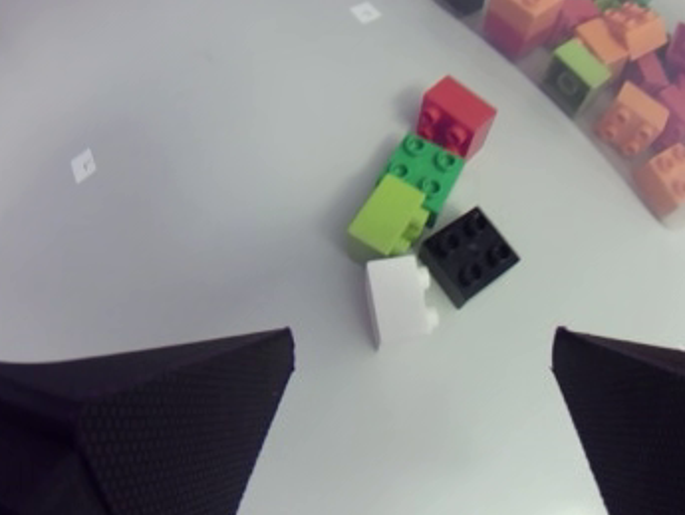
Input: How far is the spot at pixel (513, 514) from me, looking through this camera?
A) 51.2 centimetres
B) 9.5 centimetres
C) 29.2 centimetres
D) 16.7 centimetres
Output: D) 16.7 centimetres
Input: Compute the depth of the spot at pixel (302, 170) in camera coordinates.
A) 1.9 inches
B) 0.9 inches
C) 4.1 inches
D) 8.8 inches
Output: D) 8.8 inches
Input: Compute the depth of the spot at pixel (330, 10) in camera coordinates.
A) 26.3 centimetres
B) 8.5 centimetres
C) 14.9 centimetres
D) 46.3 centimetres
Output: A) 26.3 centimetres
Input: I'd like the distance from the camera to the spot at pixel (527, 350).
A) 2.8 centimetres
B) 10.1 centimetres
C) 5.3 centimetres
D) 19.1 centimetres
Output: D) 19.1 centimetres
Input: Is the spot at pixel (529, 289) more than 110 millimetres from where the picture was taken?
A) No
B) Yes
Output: B) Yes
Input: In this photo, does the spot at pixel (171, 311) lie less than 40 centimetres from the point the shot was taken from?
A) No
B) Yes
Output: B) Yes
